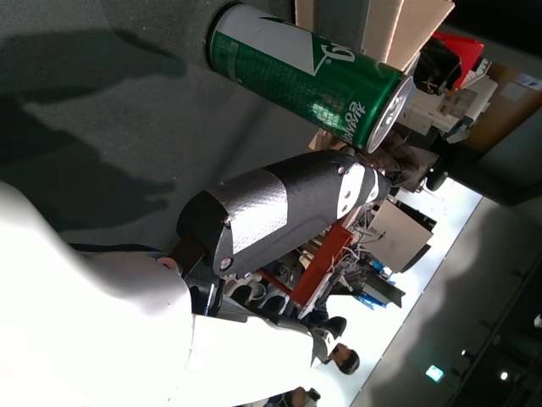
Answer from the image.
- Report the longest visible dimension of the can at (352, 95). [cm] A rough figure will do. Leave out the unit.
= 14
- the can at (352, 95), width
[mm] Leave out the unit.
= 46
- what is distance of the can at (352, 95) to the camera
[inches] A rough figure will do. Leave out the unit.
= 7
